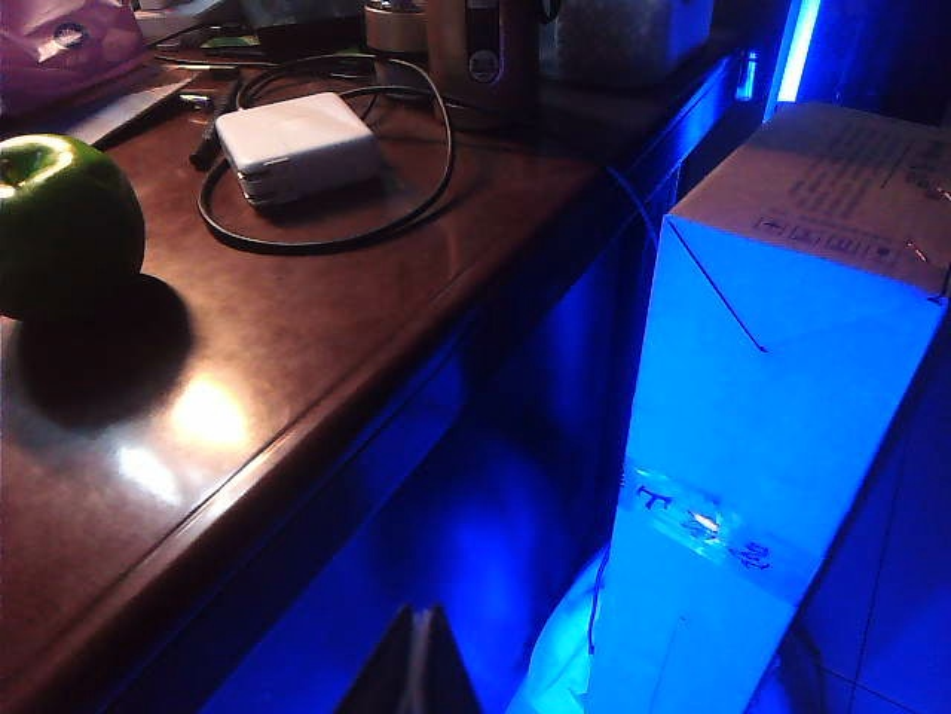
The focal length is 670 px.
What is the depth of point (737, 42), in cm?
59.9
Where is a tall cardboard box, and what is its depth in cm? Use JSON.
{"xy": [788, 432], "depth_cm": 32.4}
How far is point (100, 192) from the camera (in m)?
0.287
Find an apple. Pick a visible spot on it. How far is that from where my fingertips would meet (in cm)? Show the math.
Where the fingertips would meet: pixel (420, 618), depth ≈ 9.6 cm
Apple: pixel (67, 226), depth ≈ 27.7 cm
Forward = object depth - fingertip depth = 27.7 - 9.6 = 18.1 cm
Right of the fingertips ≈ -16.1 cm
Down from the fingertips ≈ -8.9 cm
Total distance = √(forward² + right² + down²) = √(18.1² + (-16.1)² + (-8.9)²) = 25.8 cm
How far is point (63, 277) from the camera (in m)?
0.283
